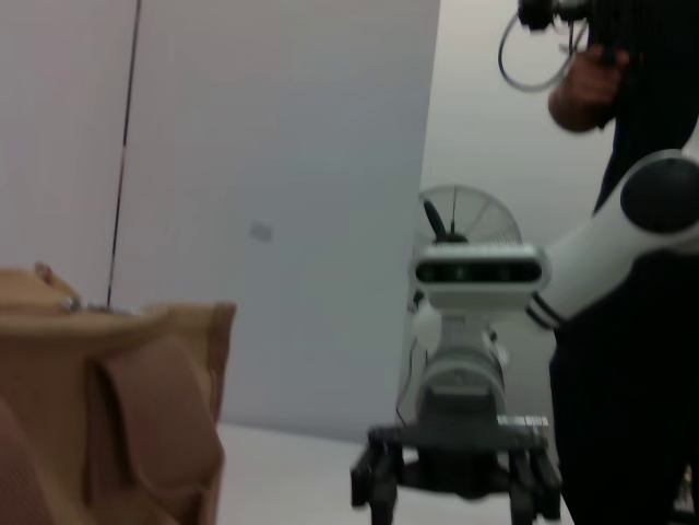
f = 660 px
Q1. camera to the surface at x=79, y=207 distance pls
[mm]
A1. approximately 811 mm

Q2. depth from camera for the surface at x=261, y=491
[mm]
A2. approximately 701 mm

Q3. For the surface at x=478, y=66 and the surface at x=259, y=96, whose distance to the camera is larger?
A3. the surface at x=478, y=66

Q4. Tell me the distance from the camera to the surface at x=359, y=312. [mm]
A4. approximately 877 mm

